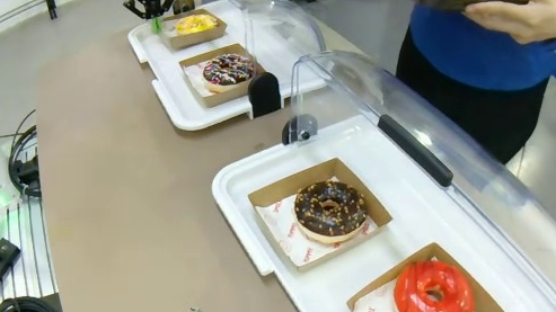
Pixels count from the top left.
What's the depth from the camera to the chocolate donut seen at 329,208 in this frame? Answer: 20 inches from the camera.
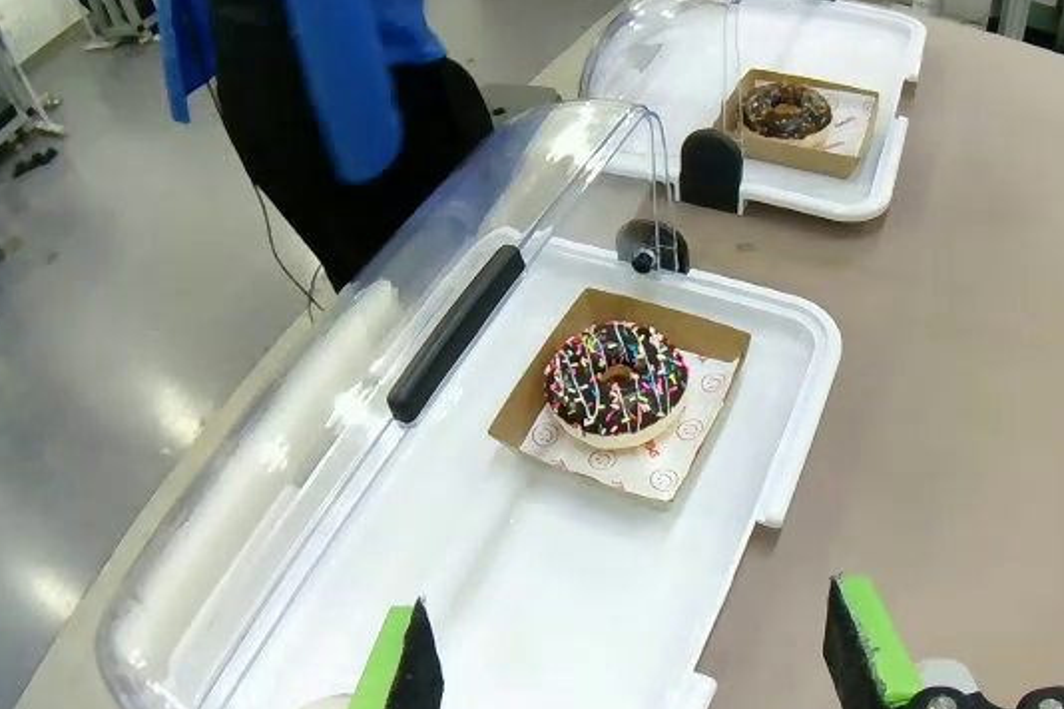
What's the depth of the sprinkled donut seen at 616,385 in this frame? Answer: 18 inches from the camera.
